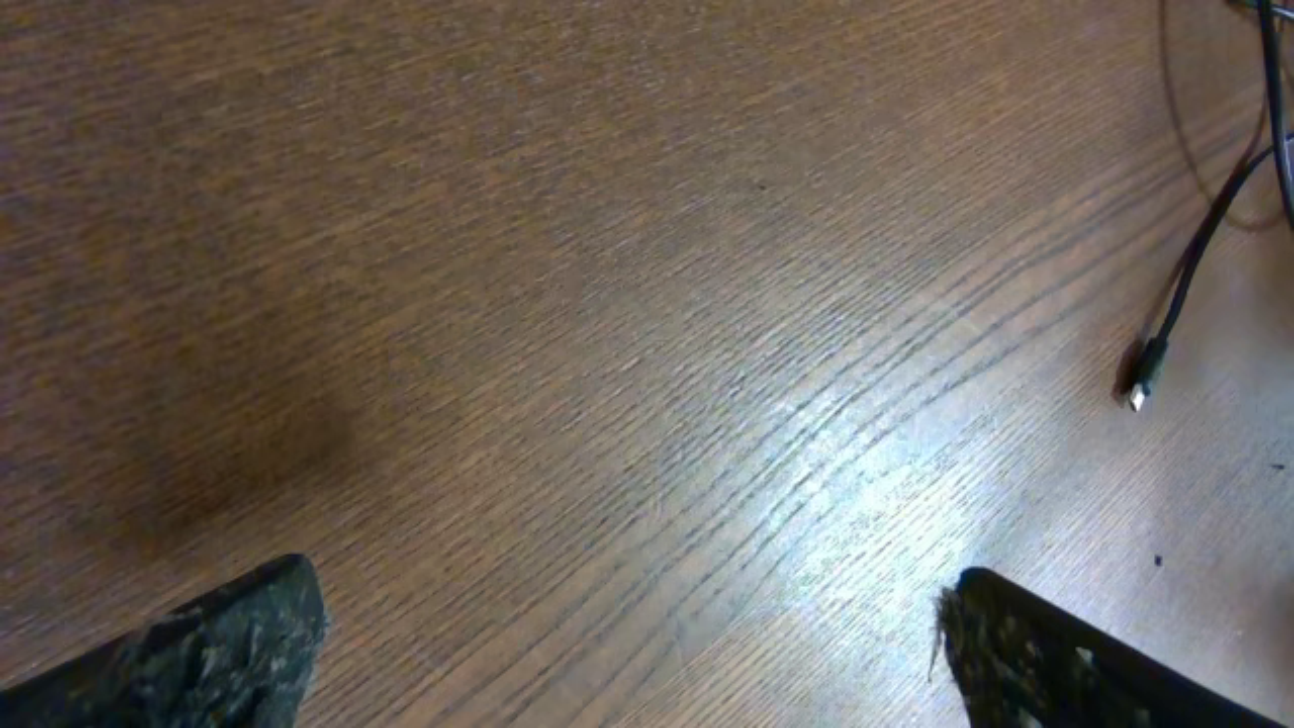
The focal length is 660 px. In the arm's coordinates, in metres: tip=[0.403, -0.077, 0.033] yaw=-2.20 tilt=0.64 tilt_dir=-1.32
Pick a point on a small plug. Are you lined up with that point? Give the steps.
Small plug: at (1157, 346)
Spot straight below the gripper: (549, 530)
Offset right in the picture ≈ 0.228 m
Offset up in the picture ≈ 0.046 m
Picture right, in the arm's axes = (cos(yaw), sin(yaw)) = (cos(-2.20), sin(-2.20)) = (-0.589, -0.808)
Picture up, in the arm's axes = (-sin(yaw), cos(yaw)) = (0.808, -0.589)
Move = offset right × picture right + offset up × picture up = 0.228 × (-0.589, -0.808) + 0.046 × (0.808, -0.589) = (-0.097, -0.211) m
Goal = tip + move = (0.403, -0.077) + (-0.097, -0.211) = (0.306, -0.288) m
Length of the move = √((-0.097)² + (-0.211)²) = 0.232 m
Lined up (within 0.02 m)? 0.232 ≥ 0.02, so no
